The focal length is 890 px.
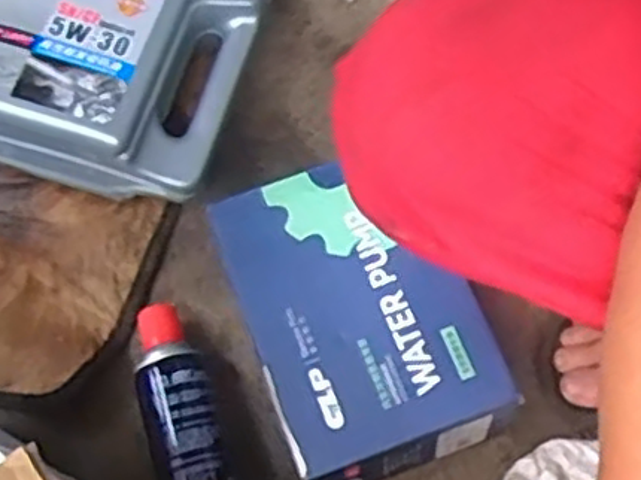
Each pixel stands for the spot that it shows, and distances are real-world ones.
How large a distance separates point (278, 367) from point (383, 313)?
82mm

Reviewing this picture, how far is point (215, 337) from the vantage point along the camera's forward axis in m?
0.747

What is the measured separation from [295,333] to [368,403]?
0.071 metres

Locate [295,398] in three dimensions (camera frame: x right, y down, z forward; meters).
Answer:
(-0.017, 0.108, 0.604)

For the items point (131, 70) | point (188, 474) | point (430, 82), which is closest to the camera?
point (430, 82)

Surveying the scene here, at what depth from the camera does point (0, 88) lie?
68.9 centimetres

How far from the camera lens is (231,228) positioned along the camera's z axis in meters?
0.660

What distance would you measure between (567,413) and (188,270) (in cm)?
33.2

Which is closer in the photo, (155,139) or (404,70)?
(404,70)

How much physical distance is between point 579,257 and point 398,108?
10.0cm

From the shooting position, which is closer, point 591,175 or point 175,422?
point 591,175

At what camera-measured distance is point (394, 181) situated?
378 millimetres

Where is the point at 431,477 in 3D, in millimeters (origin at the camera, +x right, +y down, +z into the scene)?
(85, 182, 688)

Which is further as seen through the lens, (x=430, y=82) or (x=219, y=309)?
(x=219, y=309)

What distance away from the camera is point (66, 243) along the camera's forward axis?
76.4cm

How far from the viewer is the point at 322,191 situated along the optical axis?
2.157ft

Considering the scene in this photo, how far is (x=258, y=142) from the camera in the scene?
0.814m

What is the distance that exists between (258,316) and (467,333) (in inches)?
5.77

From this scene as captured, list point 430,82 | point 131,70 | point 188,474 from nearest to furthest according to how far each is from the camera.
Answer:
1. point 430,82
2. point 188,474
3. point 131,70

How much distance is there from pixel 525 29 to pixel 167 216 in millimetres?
473

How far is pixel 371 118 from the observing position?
0.374 m

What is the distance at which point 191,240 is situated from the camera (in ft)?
2.561

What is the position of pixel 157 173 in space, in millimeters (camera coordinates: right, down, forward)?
(-132, -54, 709)
